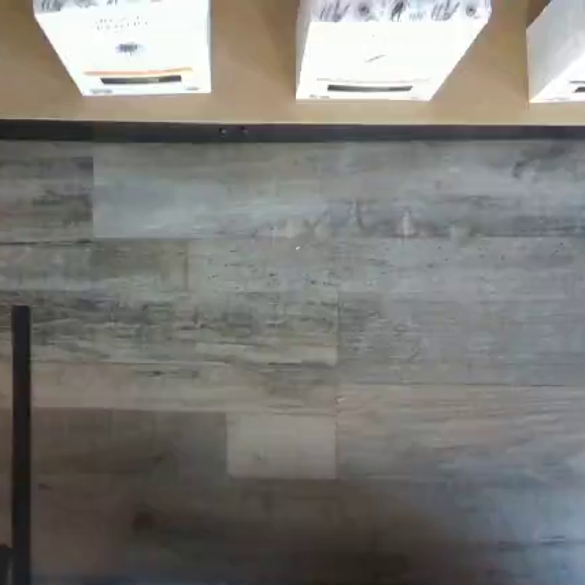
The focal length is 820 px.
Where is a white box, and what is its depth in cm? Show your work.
Pixel: (125, 44)
Opposite edges: (54, 48), (210, 48)
Span in the image = 210 − 54 = 156 px
Actual span ≈ 12.3 cm
Distance = focal length × actual span / span in the image = 820 × 12.3 / 156 = 64.7 cm
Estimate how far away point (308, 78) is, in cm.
69.2
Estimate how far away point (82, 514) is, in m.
0.829
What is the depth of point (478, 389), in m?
0.803
